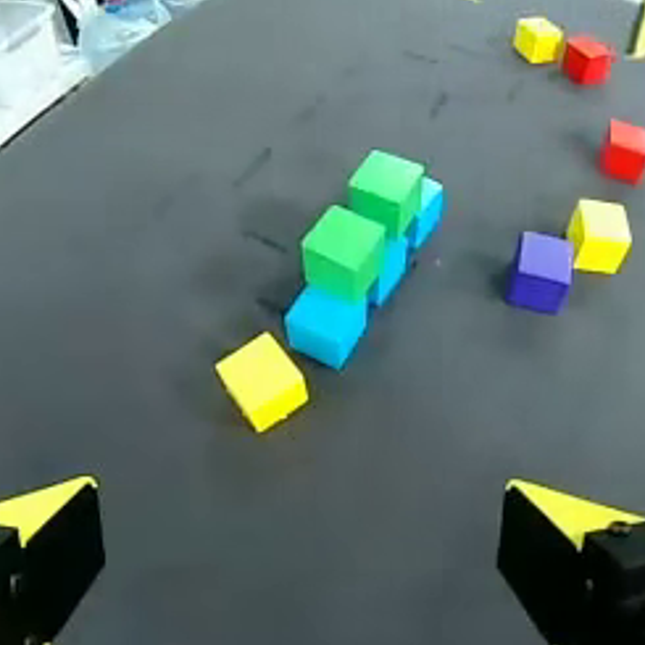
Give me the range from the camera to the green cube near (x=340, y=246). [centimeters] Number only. 25.2
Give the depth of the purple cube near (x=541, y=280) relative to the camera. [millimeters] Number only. 269
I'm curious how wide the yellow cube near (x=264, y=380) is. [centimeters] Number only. 3.1
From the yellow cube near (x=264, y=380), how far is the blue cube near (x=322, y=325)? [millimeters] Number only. 38
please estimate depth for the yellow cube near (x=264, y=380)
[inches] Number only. 9.8
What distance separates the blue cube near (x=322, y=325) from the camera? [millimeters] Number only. 262
